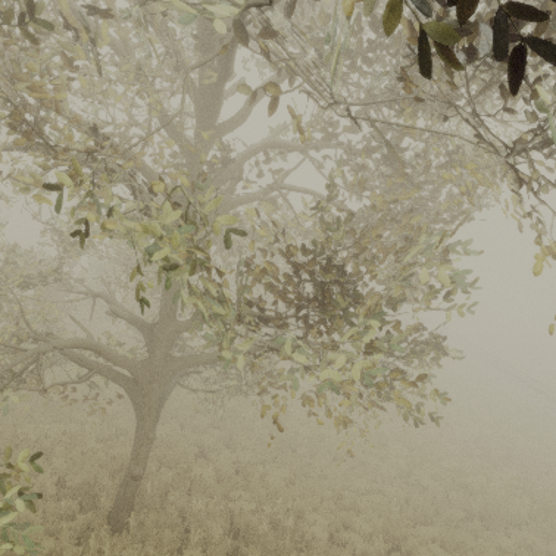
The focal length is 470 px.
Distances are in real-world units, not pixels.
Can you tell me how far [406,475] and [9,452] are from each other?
1223 centimetres

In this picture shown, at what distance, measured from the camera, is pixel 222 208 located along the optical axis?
9.22 m

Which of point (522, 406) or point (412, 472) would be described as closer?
point (412, 472)

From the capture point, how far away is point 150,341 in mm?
8925

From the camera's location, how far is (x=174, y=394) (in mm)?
15787

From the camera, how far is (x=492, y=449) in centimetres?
1794

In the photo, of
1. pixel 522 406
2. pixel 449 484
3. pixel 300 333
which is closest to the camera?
pixel 449 484

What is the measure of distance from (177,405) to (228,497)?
4419 millimetres

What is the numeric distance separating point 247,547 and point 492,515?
721cm

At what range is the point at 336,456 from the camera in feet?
48.5

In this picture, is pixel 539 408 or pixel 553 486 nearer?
pixel 553 486

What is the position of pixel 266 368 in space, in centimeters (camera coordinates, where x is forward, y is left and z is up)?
(1192, 31, -231)

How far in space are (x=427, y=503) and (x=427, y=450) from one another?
4270mm

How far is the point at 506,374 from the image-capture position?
110 feet

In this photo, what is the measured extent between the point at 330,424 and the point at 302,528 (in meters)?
6.91

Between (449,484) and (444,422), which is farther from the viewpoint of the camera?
(444,422)

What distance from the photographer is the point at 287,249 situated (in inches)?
215

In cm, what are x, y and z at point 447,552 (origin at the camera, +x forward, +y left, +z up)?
(1139, -404, -658)

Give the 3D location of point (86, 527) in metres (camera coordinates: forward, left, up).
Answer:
(8.90, 3.70, -4.80)

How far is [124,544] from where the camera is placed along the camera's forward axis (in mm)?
8452

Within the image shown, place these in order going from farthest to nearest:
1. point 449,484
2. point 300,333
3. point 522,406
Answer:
point 522,406
point 300,333
point 449,484
